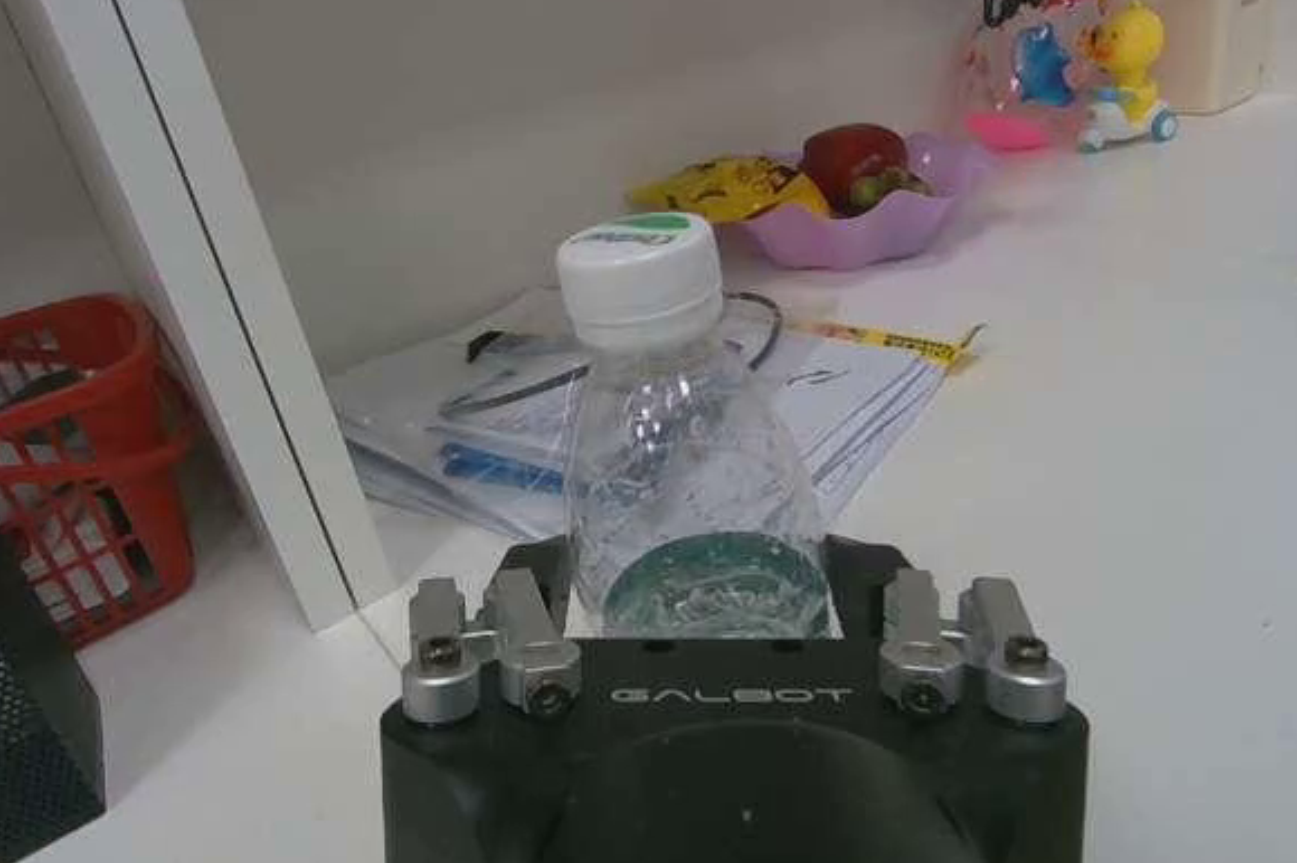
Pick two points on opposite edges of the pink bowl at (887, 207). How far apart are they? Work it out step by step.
True size ≈ 18.5 cm
Opposite edges: (778, 264), (988, 155)
Apparent size = √((988 - 778)² + (264 - 155)²) = 237 px
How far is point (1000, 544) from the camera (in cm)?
33.9
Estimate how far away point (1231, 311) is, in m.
0.48
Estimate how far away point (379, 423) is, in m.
0.46
